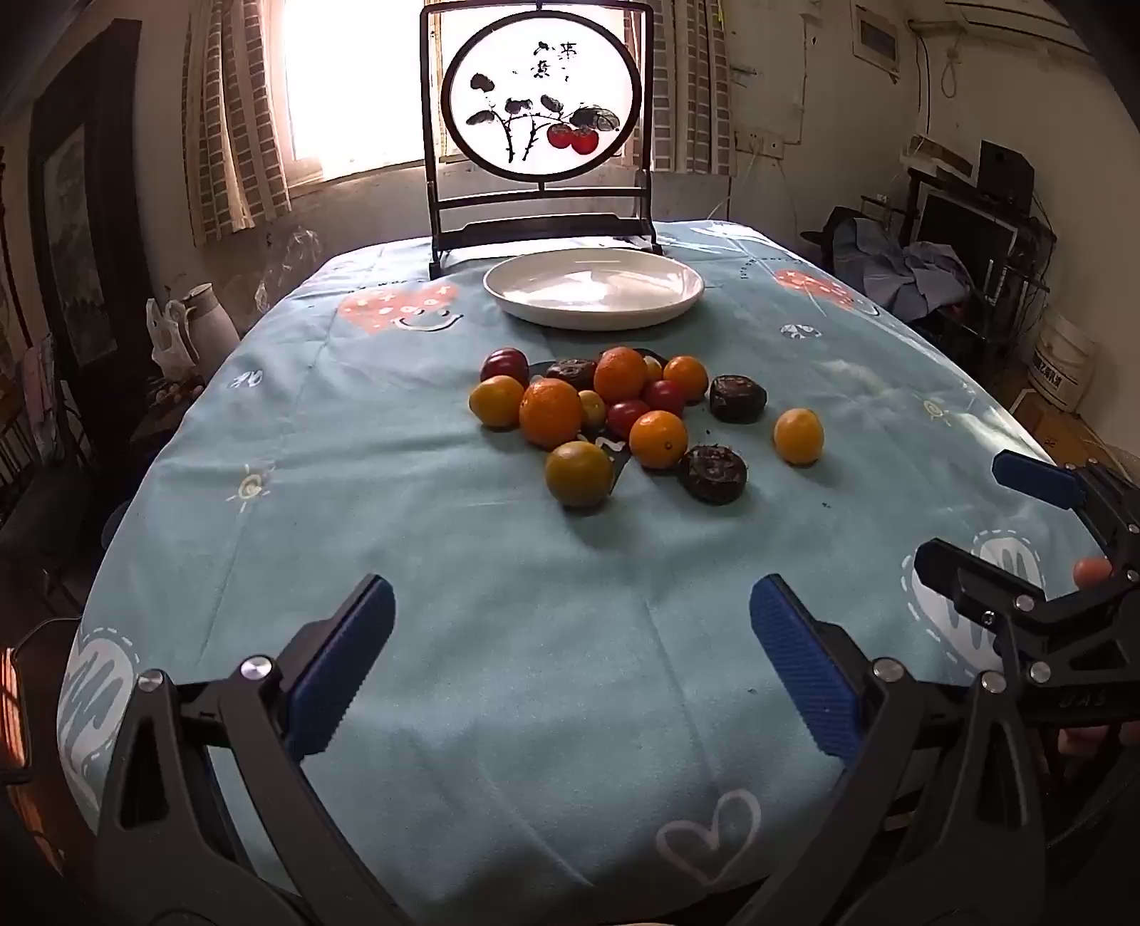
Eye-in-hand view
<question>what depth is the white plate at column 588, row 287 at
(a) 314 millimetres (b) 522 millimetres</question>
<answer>b</answer>
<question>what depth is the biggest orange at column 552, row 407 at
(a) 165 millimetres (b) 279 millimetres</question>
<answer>b</answer>
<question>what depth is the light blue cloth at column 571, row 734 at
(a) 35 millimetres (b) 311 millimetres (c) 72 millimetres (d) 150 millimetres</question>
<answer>d</answer>
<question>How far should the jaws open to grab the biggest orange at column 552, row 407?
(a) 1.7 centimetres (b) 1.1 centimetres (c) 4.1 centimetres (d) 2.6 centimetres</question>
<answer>c</answer>
